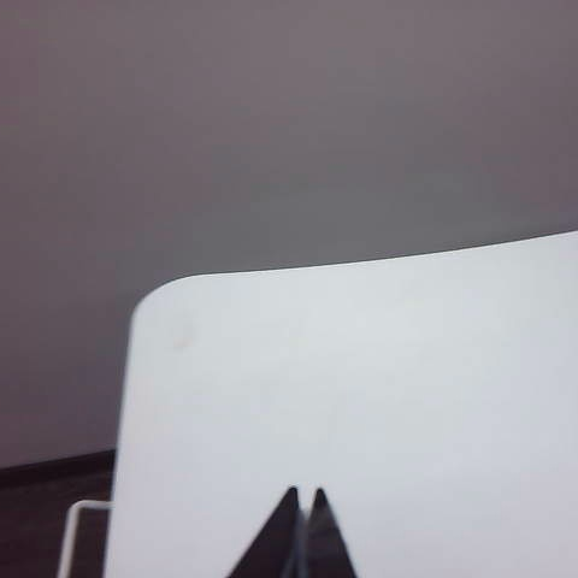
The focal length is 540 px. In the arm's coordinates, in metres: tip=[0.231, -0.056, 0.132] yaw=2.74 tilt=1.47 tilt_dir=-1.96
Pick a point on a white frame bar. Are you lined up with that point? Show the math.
White frame bar: pixel (69, 536)
Where the gripper would land if lowered vertically: below the picture
Offset right in the picture ≈ -0.181 m
Offset up in the picture ≈ 0.130 m
Picture right, in the arm's axes = (cos(yaw), sin(yaw)) = (cos(2.74), sin(2.74)) = (-0.920, 0.391)
Picture up, in the arm's axes = (-sin(yaw), cos(yaw)) = (-0.391, -0.920)
Move = offset right · picture right + offset up · picture up = -0.181 · (-0.920, 0.391) + 0.130 · (-0.391, -0.920) = (0.116, -0.190) m
Goal = tip + move = (0.231, -0.056) + (0.116, -0.190) = (0.347, -0.246) m
Length of the move = √(0.116² + (-0.190)²) = 0.223 m
Lined up (within 0.02 m)? 0.223 ≥ 0.02, so no
